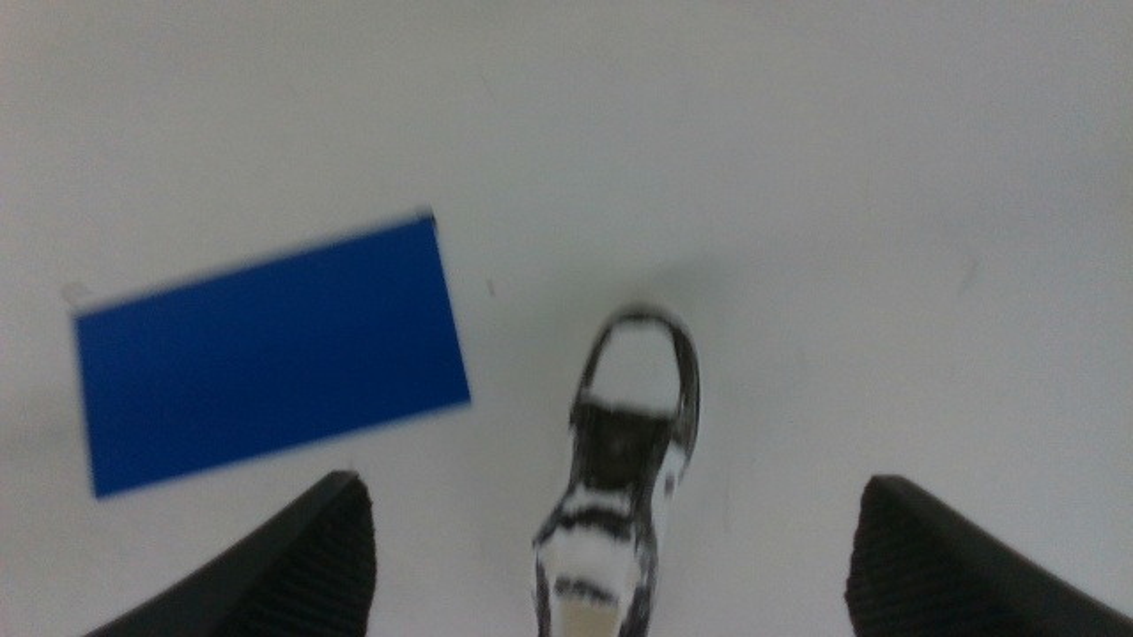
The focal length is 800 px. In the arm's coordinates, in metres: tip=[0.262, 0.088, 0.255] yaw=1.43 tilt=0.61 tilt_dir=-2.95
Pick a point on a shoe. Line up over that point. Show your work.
Shoe: at (620, 476)
Where the gripper would land: (701, 515)
Offset right in the image ≈ -0.025 m
Offset up in the image ≈ 0.015 m
Image right, in the arm's axes = (cos(yaw), sin(yaw)) = (cos(1.43), sin(1.43)) = (0.140, 0.990)
Image up, in the arm's axes = (-sin(yaw), cos(yaw)) = (-0.990, 0.140)
Move = offset right × image right + offset up × image up = -0.025 × (0.140, 0.990) + 0.015 × (-0.990, 0.140) = (-0.018, -0.023) m
Target = tip + move = (0.262, 0.088) + (-0.018, -0.023) = (0.244, 0.065) m
Length of the move = √((-0.018)² + (-0.023)²) = 0.029 m
Lined up before moving (within 0.02 m)? 0.029 ≥ 0.02, so no
